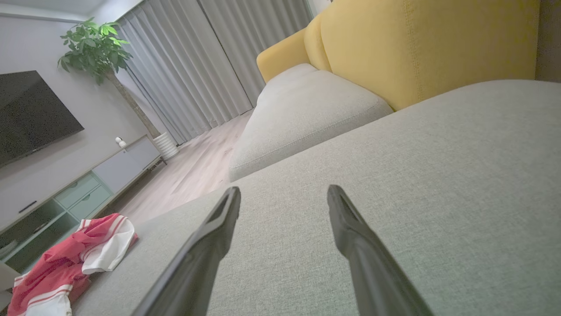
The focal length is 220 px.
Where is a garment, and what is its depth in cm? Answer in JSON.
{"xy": [70, 267], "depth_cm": 39.4}
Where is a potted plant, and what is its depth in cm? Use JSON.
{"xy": [101, 48], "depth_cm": 267.7}
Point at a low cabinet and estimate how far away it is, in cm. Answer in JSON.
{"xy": [87, 184], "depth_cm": 200.9}
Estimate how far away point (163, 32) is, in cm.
327.9
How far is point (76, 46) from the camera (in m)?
2.55
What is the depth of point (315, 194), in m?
0.30
